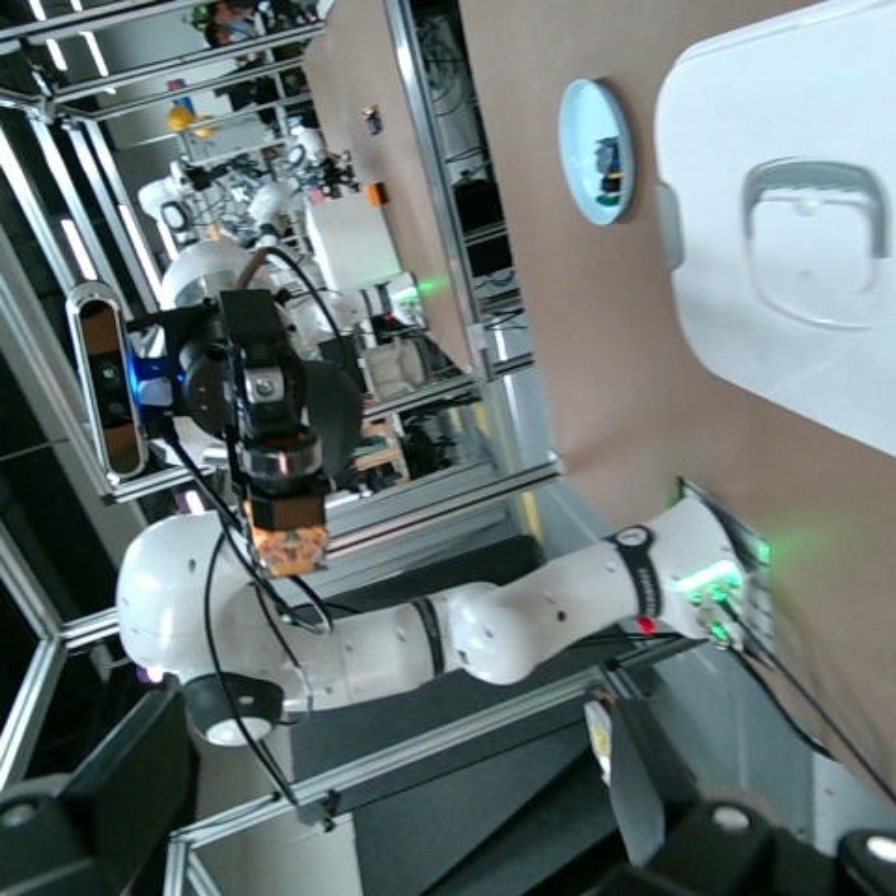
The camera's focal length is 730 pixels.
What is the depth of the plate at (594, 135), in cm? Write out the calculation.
True size: about 18.0 cm
Edge pixels: (588, 81), (604, 224)
Apparent size = sqrt((604 - 588)^2 + (224 - 81)^2) = 144 px
Distance = focal length * true size / apparent size = 730 * 18.0 / 144 = 91.2 cm
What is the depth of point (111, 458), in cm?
45.2
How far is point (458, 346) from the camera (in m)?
2.39
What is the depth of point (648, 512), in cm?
122.7
